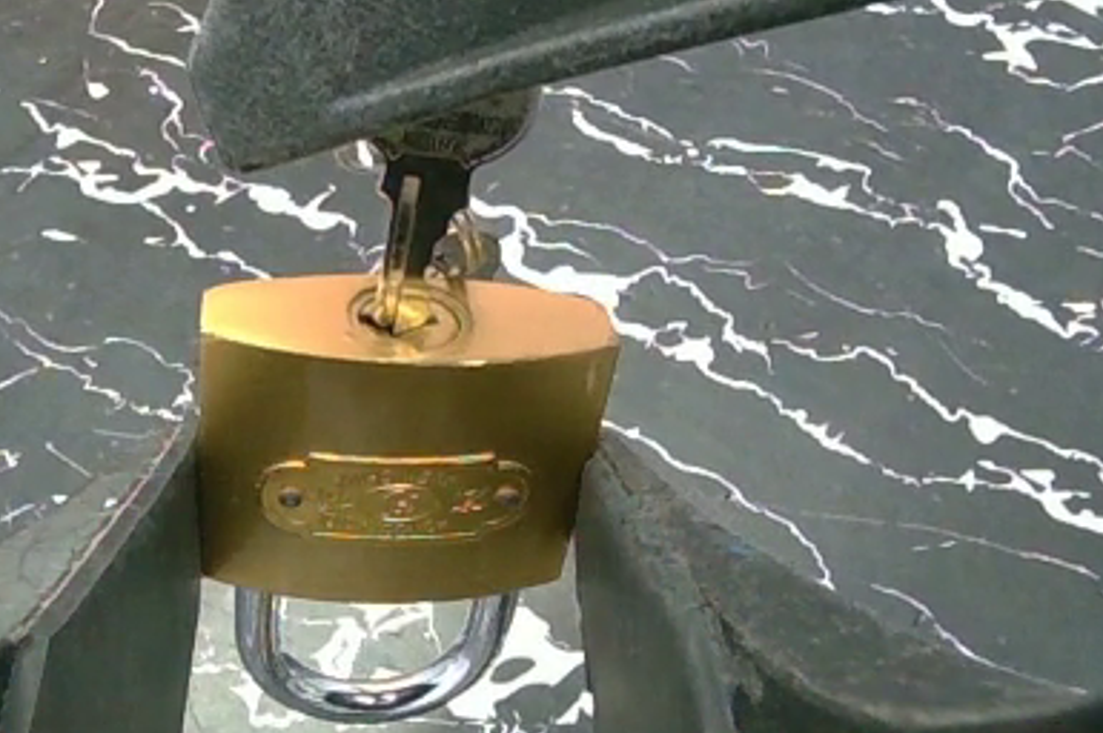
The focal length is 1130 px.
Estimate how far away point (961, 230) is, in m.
0.30
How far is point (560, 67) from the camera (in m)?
0.10
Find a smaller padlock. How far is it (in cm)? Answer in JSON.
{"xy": [382, 468], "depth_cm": 13.0}
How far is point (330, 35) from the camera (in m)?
0.10
